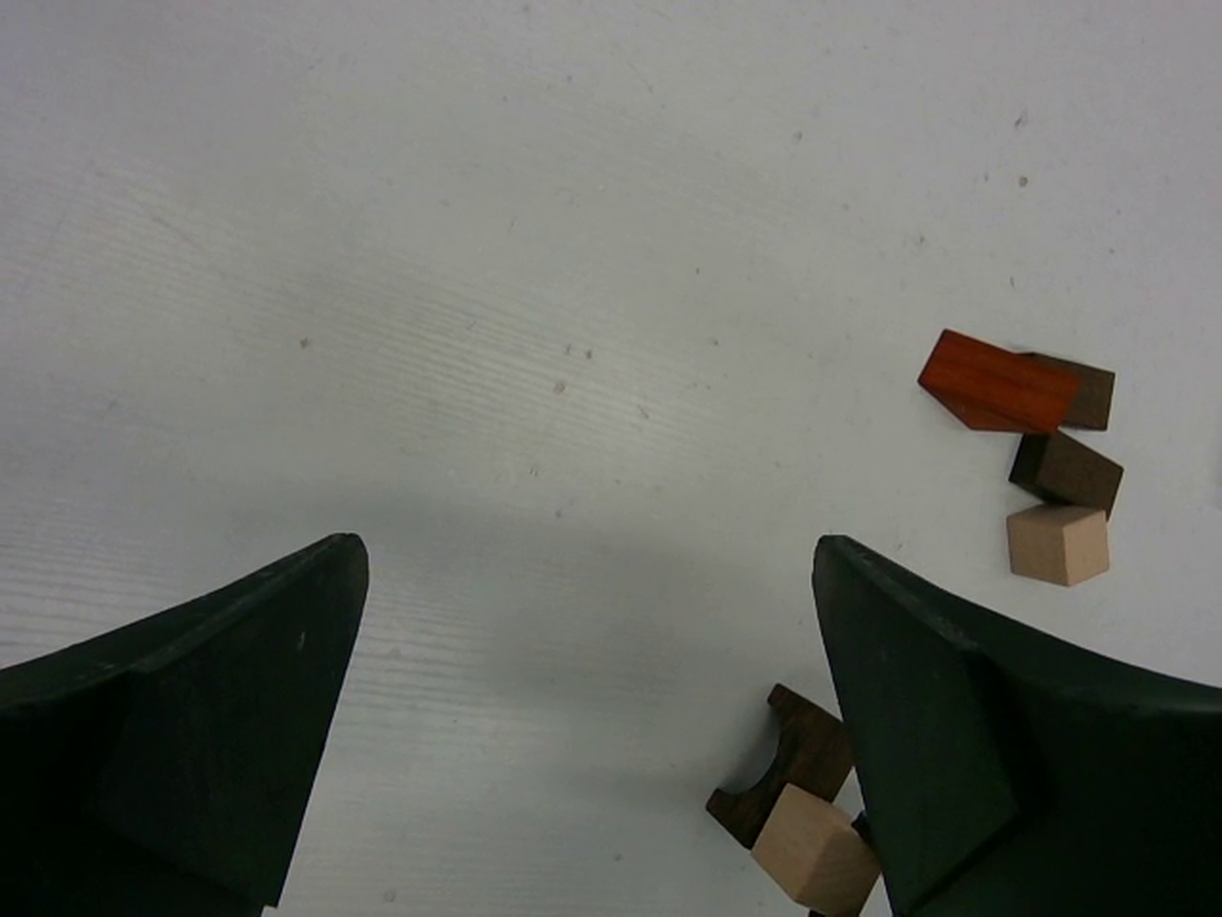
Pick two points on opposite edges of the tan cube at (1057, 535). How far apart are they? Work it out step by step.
Actual size ≈ 3.6 cm
Opposite edges: (1057, 507), (1057, 583)
Size in the image = 583 - 507 = 76 px
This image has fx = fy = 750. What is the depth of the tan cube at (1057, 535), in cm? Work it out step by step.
Distance from the camera = focal length · actual size / size in the image = 750 · 3.6 / 76 = 35.5 cm
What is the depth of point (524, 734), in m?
0.27
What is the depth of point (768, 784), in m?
0.29
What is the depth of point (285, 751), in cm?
11.5
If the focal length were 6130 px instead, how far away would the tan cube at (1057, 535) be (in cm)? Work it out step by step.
Distance from the camera = focal length · actual size / size in the image = 6130 · 3.6 / 76 = 290.4 cm
